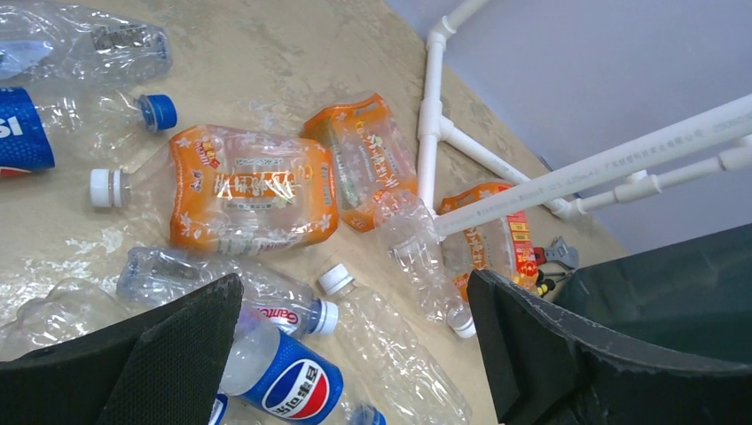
[request] How far is the white-capped bottle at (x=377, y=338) from the closed-fingertip point along each camera axis (x right, y down, z forward)? Report x, y, z in cm, measured from the fingertips.
[reply] (0.3, 10.8, 25.9)
